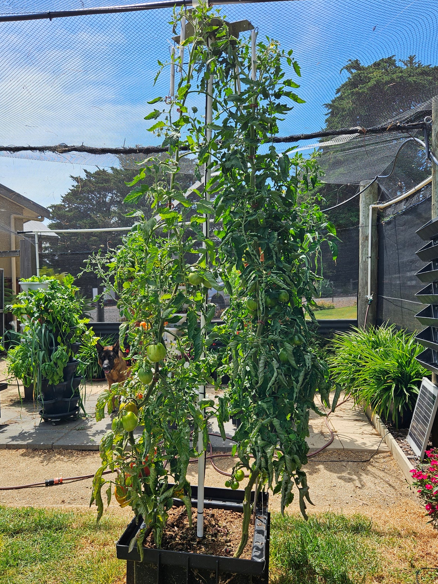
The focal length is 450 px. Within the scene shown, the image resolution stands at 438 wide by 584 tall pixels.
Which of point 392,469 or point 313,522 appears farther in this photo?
point 392,469

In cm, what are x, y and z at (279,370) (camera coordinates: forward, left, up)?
(143, -19, -25)

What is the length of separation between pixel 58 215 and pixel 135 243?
6612mm

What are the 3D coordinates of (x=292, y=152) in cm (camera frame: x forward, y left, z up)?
(473, -76, 145)

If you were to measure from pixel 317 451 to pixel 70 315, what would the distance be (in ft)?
7.87

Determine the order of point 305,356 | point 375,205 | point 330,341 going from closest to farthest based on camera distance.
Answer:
point 305,356 < point 375,205 < point 330,341

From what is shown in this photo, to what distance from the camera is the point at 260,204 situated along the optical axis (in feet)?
5.14

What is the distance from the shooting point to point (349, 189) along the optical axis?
669cm

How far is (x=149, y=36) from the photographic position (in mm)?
2723

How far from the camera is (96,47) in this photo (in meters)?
2.79

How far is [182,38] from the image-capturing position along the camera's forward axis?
160cm

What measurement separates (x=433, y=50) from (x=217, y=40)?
1.67 meters

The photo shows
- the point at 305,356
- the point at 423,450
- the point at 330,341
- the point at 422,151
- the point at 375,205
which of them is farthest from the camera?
the point at 330,341

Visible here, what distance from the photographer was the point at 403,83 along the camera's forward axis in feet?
9.61

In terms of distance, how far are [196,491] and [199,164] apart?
1352 mm

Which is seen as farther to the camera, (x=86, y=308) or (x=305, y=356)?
(x=86, y=308)

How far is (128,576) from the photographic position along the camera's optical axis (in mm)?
1575

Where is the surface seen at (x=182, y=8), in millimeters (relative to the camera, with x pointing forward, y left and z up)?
(1512, 120, 935)

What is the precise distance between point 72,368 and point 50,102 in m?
2.23

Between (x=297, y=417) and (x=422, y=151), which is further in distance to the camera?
(x=422, y=151)

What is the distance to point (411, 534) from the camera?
6.91ft

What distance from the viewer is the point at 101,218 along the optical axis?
283 inches

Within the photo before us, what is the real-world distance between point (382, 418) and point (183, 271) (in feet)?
9.77
